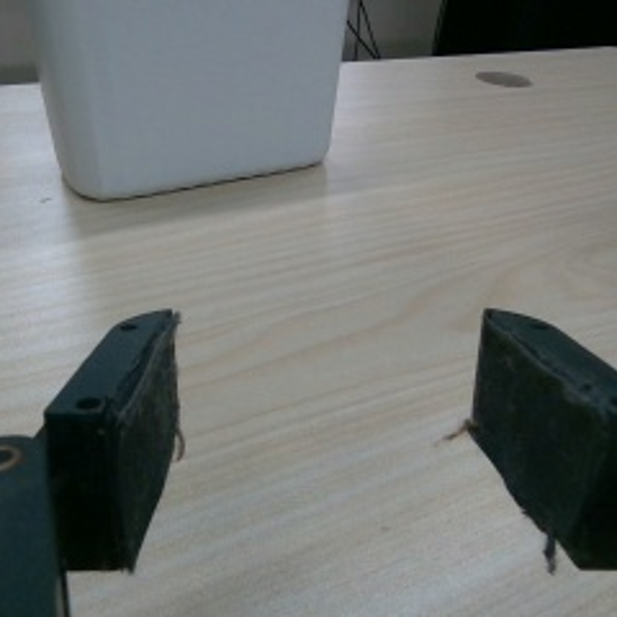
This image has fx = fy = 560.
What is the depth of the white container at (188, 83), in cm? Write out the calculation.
True span ≈ 13.8 cm
Edges: (44, 100), (332, 100)
Apparent span = 332 − 44 = 288 px
Depth = focal length × true span / apparent span = 560 × 13.8 / 288 = 26.8 cm
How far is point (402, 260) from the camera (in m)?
0.24
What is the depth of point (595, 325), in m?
0.21
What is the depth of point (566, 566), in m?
0.13
